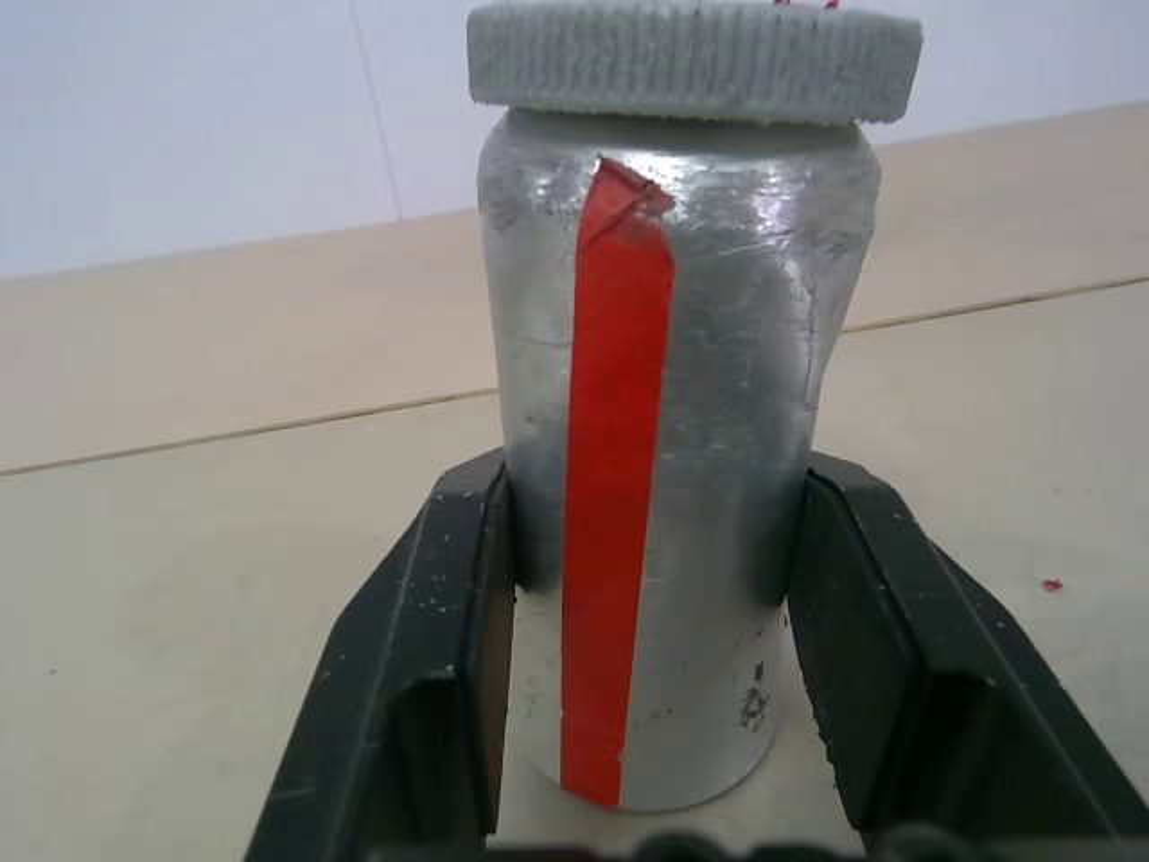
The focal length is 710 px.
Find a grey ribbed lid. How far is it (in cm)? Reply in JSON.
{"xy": [708, 61], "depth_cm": 6.0}
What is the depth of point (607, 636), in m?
0.09
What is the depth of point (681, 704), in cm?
8.9
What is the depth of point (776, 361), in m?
0.07
